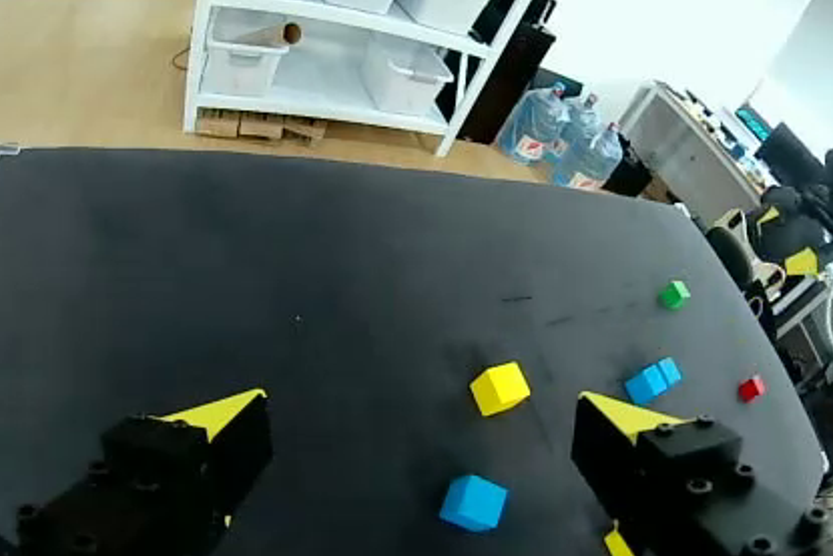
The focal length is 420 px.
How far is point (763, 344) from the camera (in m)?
0.615
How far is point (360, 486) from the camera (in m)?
0.239
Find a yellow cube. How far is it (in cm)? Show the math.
Pixel: (502, 386)
Edges: (477, 399), (522, 376)
Span in the image = √((522 − 477)² + (399 − 376)²) = 51 px
Physical span ≈ 3.9 cm
Depth = focal length × physical span ÷ span in the image = 420 × 3.9 ÷ 51 = 32.1 cm
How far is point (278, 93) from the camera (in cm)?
145.1
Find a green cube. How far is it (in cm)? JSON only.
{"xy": [675, 294], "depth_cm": 51.7}
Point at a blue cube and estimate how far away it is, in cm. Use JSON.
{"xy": [474, 500], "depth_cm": 23.2}
